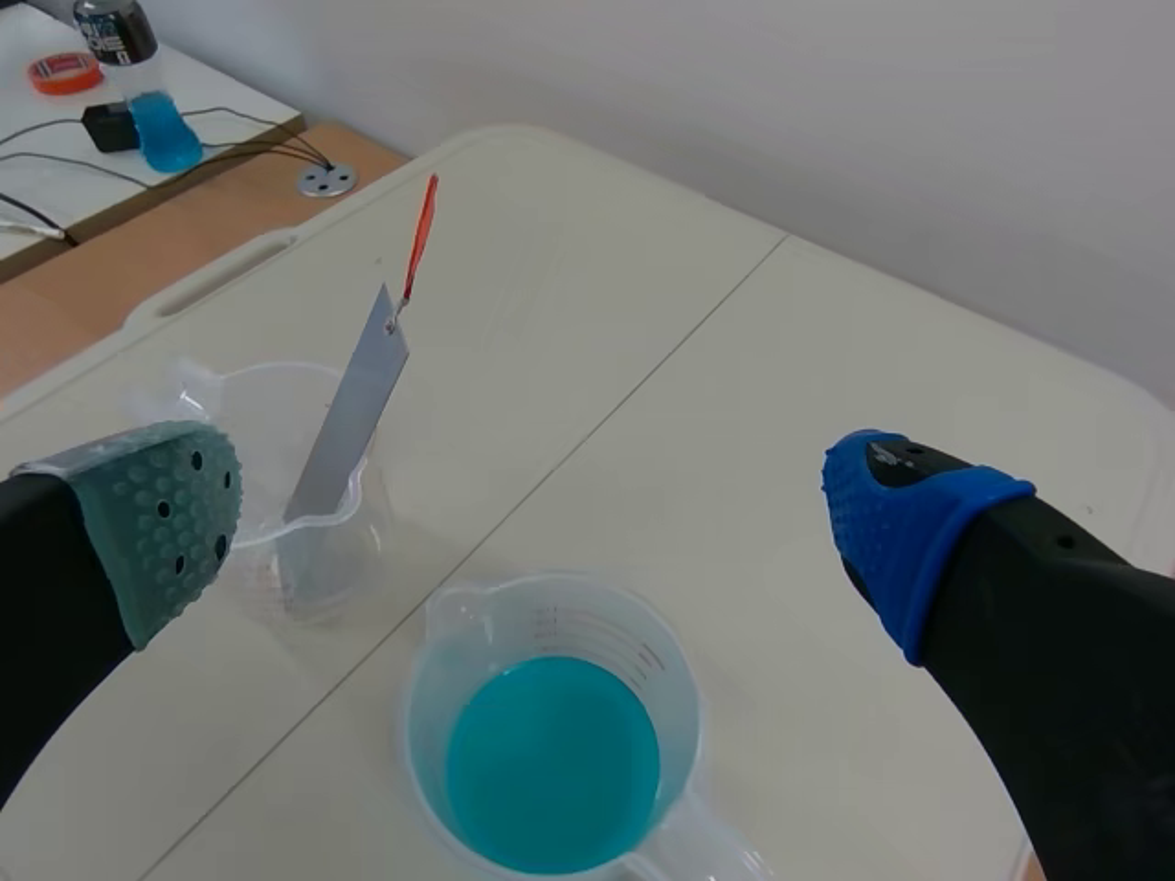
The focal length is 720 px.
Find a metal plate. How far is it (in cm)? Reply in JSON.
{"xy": [316, 182], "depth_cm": 90.4}
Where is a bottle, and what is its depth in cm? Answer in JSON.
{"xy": [149, 100], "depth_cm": 86.1}
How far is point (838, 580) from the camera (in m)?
0.348
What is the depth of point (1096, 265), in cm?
53.3
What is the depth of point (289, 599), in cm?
30.2
